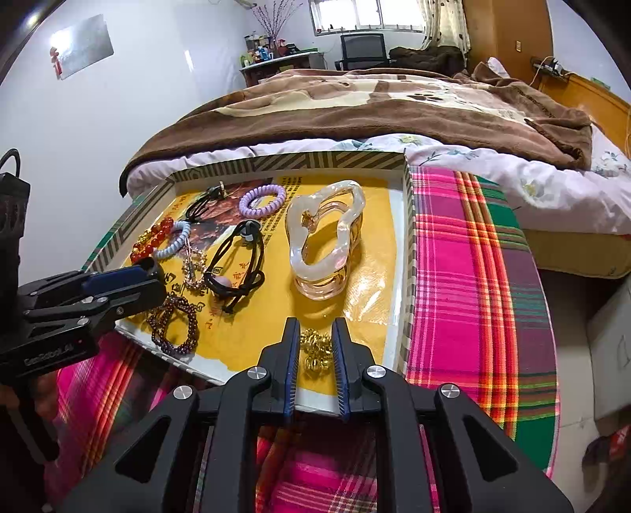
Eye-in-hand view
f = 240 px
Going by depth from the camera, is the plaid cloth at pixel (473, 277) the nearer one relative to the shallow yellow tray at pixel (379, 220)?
yes
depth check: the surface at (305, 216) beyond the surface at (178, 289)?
no
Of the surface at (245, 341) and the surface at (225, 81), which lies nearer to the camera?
the surface at (245, 341)
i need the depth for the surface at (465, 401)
0.058 meters
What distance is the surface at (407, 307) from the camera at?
0.119 meters
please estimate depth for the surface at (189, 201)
0.293 meters
